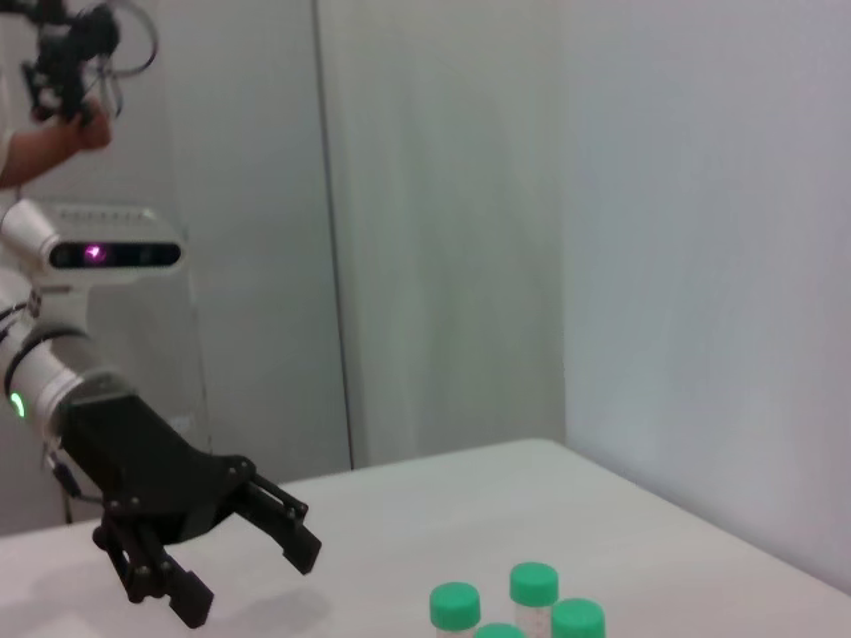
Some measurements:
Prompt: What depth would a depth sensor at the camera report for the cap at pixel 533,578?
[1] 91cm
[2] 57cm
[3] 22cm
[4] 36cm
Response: [4]

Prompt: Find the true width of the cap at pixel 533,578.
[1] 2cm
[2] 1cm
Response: [1]

